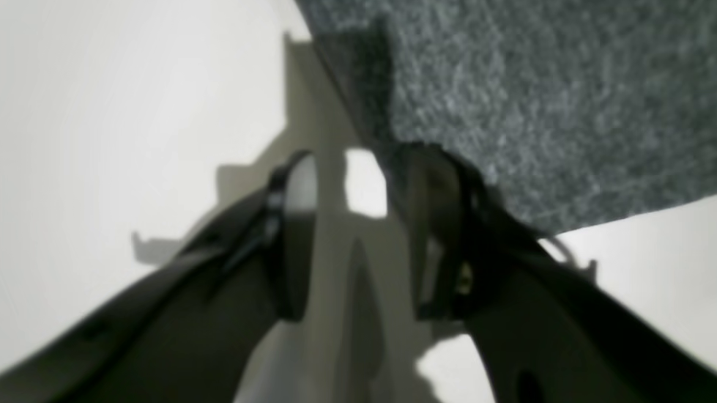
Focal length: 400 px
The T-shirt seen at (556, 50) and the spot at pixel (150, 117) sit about 15.7cm from each other.
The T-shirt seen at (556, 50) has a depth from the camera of 12.4cm.
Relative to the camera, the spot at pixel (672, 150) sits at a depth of 12.2cm.
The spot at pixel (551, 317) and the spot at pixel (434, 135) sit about 8.3cm from each other.
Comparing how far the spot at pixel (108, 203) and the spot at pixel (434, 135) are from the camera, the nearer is the spot at pixel (434, 135).
